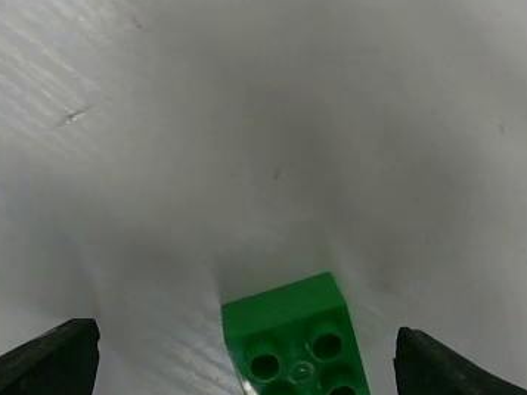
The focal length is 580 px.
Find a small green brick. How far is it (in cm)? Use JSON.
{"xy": [290, 333], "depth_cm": 14.4}
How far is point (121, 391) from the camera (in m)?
0.166
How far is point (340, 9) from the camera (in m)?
0.133
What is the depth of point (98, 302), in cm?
15.5
